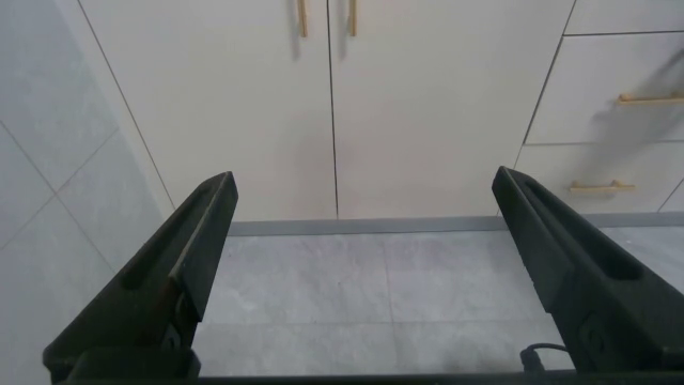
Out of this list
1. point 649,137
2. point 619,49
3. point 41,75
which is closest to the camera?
point 41,75

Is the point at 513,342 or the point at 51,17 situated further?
the point at 513,342

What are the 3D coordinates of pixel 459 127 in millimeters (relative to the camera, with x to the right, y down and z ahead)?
(242, -144, 700)

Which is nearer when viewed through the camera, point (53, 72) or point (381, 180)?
point (53, 72)

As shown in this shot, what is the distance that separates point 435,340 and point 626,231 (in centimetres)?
67.7

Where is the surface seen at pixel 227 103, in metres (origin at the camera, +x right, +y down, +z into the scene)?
(-0.215, -0.183, 0.659)

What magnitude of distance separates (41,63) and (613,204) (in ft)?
3.976

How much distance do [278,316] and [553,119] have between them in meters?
0.726

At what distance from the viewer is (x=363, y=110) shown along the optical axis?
0.675m

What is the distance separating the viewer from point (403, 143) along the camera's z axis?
0.727 metres

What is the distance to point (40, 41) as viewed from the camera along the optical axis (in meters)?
0.510

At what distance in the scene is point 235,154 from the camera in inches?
29.06

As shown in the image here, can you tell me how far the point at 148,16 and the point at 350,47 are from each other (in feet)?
1.094

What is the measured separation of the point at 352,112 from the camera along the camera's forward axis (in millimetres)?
677

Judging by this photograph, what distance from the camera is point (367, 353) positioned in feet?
2.391

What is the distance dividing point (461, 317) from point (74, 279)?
76.0cm

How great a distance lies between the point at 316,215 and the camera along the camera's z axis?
866mm

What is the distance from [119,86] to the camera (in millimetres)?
632

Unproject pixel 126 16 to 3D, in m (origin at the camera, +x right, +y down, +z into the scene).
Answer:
(-0.346, -0.297, 0.555)

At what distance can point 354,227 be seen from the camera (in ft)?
3.189

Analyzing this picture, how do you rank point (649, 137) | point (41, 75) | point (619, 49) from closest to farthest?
point (41, 75) < point (619, 49) < point (649, 137)

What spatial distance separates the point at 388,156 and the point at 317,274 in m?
0.355
